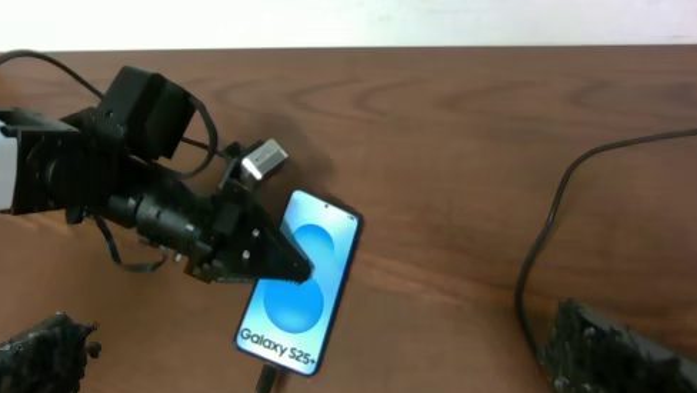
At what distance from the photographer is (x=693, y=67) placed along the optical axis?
0.527 meters

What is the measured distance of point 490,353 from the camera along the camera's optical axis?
1.267ft

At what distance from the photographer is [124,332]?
44.5cm

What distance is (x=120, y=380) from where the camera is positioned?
417 millimetres

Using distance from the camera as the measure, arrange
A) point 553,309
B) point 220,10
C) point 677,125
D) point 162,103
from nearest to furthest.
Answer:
point 162,103
point 553,309
point 677,125
point 220,10

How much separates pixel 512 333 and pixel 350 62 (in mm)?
403

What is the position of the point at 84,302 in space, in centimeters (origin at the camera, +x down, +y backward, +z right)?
(11.4, -47.3, -28.3)

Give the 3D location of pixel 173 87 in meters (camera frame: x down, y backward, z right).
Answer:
(-0.090, -0.371, -0.146)

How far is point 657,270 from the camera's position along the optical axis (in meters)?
0.405

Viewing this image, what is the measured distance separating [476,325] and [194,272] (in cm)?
23.8

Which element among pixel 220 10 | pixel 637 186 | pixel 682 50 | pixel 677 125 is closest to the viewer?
pixel 637 186

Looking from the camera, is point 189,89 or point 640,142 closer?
point 640,142

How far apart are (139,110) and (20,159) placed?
10.2 centimetres

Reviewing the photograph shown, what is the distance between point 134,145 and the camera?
1.163 ft

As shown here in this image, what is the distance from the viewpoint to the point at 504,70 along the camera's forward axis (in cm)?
57.4

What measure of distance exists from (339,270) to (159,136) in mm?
197

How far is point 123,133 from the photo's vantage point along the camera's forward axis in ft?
1.122

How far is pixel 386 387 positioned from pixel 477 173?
23.3 centimetres

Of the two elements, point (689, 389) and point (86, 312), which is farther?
point (86, 312)

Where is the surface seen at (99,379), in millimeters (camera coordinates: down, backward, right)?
(174, -420, -236)

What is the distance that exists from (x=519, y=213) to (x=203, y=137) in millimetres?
391

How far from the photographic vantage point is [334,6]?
23.60 inches

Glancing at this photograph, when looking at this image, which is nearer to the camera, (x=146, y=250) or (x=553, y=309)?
(x=553, y=309)
